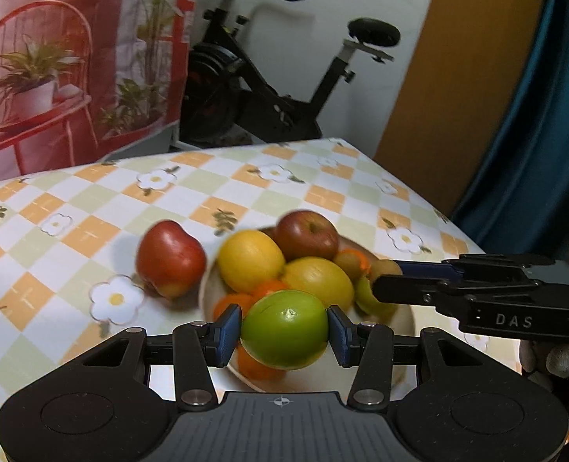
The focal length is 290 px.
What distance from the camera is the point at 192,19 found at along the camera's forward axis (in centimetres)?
93.1

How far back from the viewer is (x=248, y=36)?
4.124ft

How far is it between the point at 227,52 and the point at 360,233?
3.639 ft

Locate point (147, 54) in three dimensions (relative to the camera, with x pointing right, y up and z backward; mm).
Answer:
(-494, 647, -836)

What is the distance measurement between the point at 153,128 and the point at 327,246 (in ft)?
3.594

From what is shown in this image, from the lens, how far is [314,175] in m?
0.459

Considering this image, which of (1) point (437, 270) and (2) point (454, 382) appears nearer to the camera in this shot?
(2) point (454, 382)

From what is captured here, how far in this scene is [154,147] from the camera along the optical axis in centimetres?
114.8

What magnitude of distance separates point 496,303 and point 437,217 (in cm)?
36.8

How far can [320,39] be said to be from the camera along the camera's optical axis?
116.2cm

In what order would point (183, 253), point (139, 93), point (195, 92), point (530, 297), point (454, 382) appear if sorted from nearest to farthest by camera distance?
point (454, 382), point (530, 297), point (183, 253), point (139, 93), point (195, 92)

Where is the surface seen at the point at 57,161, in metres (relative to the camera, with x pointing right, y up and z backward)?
(-0.695, 0.222, -0.681)

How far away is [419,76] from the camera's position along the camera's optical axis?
667 mm

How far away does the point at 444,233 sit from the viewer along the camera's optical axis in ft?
1.355

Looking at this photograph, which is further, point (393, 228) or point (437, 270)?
point (393, 228)

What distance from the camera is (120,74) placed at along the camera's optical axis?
30.43 inches

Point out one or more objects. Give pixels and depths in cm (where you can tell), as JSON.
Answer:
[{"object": "green apple", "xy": [284, 328], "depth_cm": 12.5}, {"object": "exercise bike", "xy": [276, 116]}, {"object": "beige plate", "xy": [208, 290], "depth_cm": 22.3}]

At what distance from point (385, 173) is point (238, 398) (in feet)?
1.753
